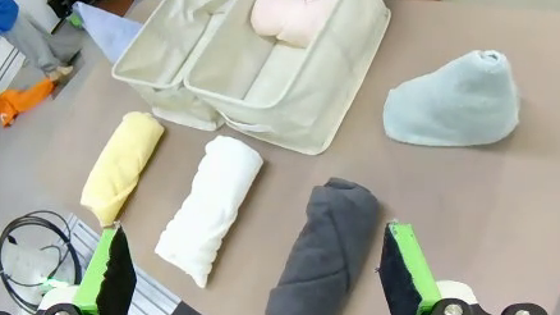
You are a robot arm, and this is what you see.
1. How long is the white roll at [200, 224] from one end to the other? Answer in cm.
approximately 20.8cm
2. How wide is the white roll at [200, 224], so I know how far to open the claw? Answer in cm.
approximately 7.6cm
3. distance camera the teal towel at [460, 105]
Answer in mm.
approximately 471mm
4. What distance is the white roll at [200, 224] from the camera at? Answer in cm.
approximately 64.7cm
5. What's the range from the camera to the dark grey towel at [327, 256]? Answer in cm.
approximately 51.9cm
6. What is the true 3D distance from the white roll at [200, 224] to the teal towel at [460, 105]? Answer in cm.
approximately 39.1cm
